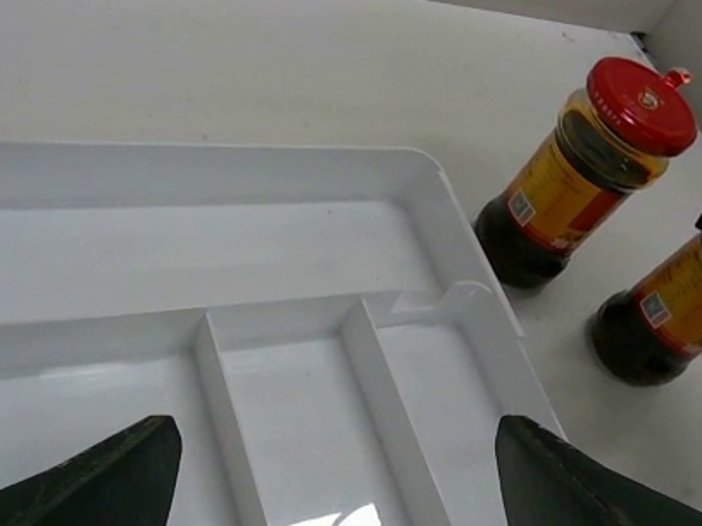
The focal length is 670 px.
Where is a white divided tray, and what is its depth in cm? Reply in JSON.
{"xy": [297, 302], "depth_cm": 32.1}
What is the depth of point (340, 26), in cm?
51.5
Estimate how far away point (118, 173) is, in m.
0.335
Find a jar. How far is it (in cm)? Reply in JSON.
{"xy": [620, 126], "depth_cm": 33.3}
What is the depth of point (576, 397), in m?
0.411
